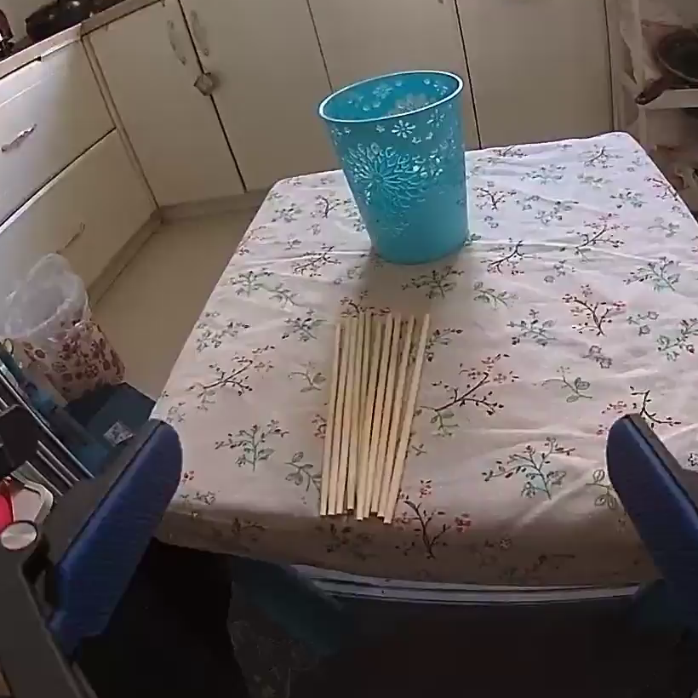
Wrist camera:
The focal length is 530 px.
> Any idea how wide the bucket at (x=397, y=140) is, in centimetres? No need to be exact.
11 cm
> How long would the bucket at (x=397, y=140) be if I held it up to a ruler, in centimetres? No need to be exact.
19 cm
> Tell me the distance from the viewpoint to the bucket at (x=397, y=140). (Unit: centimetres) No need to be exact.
42 cm
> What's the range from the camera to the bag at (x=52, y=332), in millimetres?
936 mm
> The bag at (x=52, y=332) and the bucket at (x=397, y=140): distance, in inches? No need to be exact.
36 in
